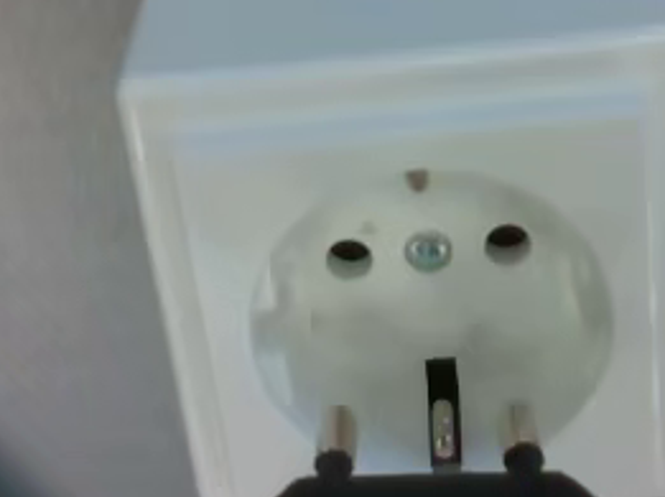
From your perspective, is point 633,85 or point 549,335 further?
point 549,335

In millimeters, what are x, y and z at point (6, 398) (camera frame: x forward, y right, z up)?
(238, -49, -23)

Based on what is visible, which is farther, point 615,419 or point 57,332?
point 57,332

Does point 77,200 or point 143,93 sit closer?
point 143,93

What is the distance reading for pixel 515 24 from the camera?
16.2 centimetres

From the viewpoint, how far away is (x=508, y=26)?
16.2 centimetres

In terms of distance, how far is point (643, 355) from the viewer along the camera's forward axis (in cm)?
17.1

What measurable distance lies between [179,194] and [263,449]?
3.4 centimetres

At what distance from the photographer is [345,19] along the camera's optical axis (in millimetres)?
169

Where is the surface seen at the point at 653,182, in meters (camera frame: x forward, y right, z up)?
(0.161, 0.034, 0.007)

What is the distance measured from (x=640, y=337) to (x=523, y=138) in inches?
1.11

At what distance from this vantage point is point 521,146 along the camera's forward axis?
0.522 ft

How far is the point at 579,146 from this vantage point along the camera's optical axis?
0.522 feet

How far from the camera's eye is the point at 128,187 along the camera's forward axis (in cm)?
21.9

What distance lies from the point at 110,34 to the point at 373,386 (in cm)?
6.1

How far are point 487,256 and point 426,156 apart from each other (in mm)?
29

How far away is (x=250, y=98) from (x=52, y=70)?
0.060m

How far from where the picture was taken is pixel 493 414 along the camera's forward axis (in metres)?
0.185

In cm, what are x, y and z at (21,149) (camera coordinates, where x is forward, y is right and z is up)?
(21.7, -4.3, 1.4)

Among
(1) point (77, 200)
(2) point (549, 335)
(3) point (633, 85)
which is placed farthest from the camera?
(1) point (77, 200)

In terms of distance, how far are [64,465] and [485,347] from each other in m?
0.084

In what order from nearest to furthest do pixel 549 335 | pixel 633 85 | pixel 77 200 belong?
pixel 633 85, pixel 549 335, pixel 77 200

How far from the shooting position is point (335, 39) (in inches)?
6.48
